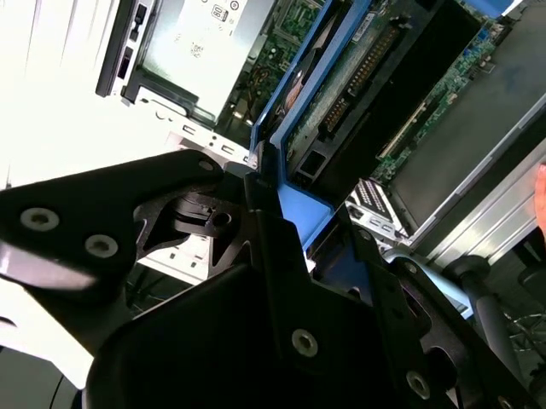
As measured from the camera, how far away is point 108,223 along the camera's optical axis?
0.07 meters

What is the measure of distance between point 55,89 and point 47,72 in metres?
0.02

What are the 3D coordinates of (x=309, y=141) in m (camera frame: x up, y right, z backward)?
(0.025, 0.015, -0.137)

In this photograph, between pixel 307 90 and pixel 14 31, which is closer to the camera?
pixel 307 90

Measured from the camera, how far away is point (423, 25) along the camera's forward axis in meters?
0.11

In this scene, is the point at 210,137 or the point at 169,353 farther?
the point at 210,137

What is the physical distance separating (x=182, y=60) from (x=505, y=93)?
1.056 ft

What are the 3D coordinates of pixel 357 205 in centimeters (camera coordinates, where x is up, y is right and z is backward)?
(-0.3, 8.3, -33.1)

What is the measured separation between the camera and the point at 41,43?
42.0 centimetres

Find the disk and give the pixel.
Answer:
(299,216)

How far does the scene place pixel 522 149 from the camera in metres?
0.30

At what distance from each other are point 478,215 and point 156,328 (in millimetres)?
587

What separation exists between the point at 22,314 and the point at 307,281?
61mm

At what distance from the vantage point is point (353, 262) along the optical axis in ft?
0.38

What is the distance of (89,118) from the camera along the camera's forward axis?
1.536 ft

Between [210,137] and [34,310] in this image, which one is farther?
[210,137]

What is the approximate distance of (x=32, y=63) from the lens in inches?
17.04

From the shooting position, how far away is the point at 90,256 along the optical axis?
65mm
